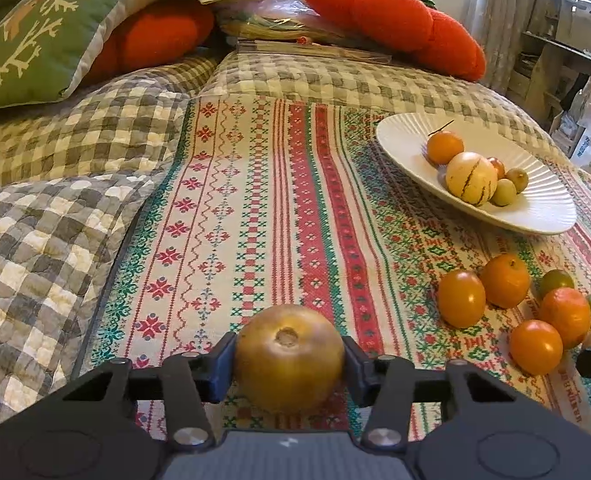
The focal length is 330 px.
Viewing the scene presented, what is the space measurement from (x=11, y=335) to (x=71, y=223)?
8.4 centimetres

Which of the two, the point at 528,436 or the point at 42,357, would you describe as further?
the point at 42,357

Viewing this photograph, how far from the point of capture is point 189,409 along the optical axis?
0.220 feet

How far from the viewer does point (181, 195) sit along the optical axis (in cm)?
26.3

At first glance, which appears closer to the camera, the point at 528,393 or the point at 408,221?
the point at 528,393

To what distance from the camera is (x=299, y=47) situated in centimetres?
46.9

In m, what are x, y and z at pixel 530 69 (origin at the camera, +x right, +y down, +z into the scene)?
(1.651, -1.242, 1.639)

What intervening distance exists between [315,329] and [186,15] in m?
0.513

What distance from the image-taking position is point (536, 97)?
1721mm

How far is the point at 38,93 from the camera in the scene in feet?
0.803

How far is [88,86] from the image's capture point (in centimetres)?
35.2

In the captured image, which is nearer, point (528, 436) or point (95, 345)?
point (528, 436)

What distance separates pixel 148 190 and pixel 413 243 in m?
0.199

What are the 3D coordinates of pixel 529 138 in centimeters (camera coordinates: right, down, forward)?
(35.8, -16.4, 39.3)

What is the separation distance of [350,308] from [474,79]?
56.1 cm

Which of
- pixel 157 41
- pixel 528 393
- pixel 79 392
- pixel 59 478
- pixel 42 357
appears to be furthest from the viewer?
pixel 157 41

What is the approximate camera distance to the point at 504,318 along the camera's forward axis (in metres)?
0.188

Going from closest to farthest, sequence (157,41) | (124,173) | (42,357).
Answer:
(42,357) → (124,173) → (157,41)

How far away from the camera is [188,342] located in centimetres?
16.7

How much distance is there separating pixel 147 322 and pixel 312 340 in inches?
4.23

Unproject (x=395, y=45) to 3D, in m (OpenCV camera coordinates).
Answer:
(0.159, -0.313, 0.441)

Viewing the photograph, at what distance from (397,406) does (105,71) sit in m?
0.510

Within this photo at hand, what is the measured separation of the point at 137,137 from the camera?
0.264 metres
